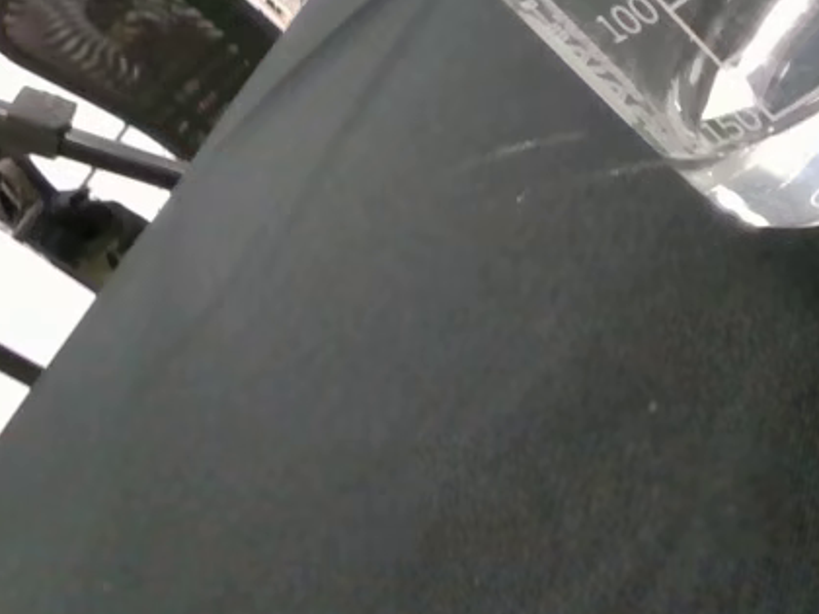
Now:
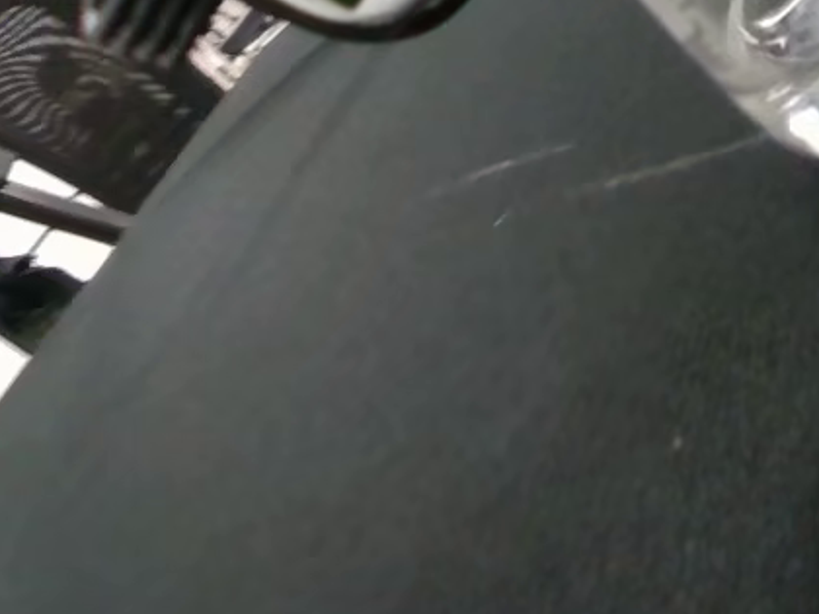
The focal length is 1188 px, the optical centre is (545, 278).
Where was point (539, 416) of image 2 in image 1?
[545, 378]
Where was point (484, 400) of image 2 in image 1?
[502, 362]
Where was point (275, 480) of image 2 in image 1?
[325, 423]
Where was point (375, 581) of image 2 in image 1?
[409, 513]
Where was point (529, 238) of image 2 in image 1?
[545, 218]
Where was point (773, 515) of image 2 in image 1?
[717, 468]
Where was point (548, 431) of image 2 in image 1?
[552, 392]
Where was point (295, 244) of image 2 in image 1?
[341, 205]
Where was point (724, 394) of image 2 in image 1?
[690, 368]
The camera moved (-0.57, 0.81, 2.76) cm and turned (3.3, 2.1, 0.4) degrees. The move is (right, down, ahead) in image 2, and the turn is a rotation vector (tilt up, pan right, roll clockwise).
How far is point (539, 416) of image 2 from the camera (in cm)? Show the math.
Same point in image 1: (545, 378)
Lens distortion: small
Corrected for the turn = (545, 378) rotated by (-3.3, -2.1, -0.4) degrees = (502, 448)
Disparity in x = 502 − 539 = -37 px
Pixels from centre = 502 − 545 = -43 px
Depth = (focal length × move right − pixels from centre × move ahead) / disparity = (1188 × (-0.57) − (-43) × 2.76) / (-37) = (-677.16 − (-118.68)) / (-37) = -558.48 / (-37) = 15.1 cm
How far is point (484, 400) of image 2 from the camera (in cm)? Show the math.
Same point in image 1: (502, 362)
Lens distortion: small
Corrected for the turn = (502, 362) rotated by (-3.3, -2.1, -0.4) degrees = (459, 432)
Disparity in y = 432 − 400 = 32 px
Pixels from centre = 432 − 278 = 154 px
Depth = (focal length × move down − pixels from centre × move ahead) / disparity = (1188 × 0.81 − 154 × 2.76) / 32 = (962.28 − 425.04) / 32 = 537.24 / 32 = 16.8 cm
